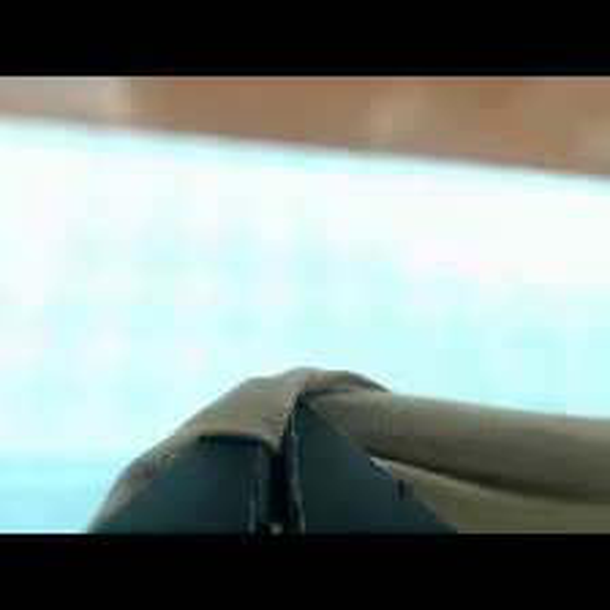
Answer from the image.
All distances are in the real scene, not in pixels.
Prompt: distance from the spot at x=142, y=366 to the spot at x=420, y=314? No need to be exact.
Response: They're about 28cm apart.

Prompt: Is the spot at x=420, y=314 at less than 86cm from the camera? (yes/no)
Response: Yes

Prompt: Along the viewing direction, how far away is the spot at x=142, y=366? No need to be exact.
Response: Roughly 57cm from the viewpoint.

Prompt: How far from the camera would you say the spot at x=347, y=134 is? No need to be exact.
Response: 72cm.

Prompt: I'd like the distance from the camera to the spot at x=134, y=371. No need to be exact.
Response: 57cm or so.

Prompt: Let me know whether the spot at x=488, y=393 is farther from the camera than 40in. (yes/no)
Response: No

